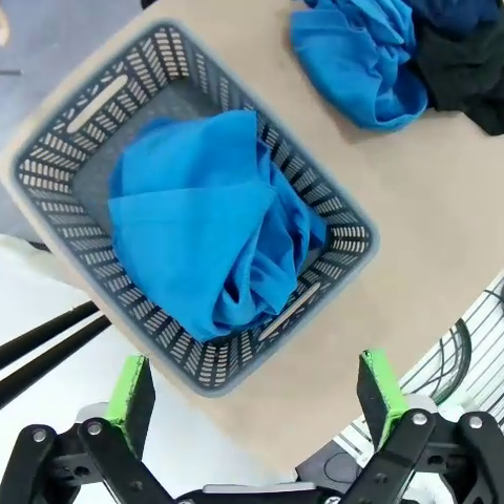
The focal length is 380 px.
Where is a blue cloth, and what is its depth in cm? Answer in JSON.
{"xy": [216, 233], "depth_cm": 28.1}
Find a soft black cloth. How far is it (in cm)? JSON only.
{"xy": [468, 76], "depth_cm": 37.7}
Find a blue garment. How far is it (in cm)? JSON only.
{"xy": [454, 18], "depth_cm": 33.9}
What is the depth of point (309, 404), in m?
0.469
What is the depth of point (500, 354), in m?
0.645
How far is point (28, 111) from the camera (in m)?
1.222
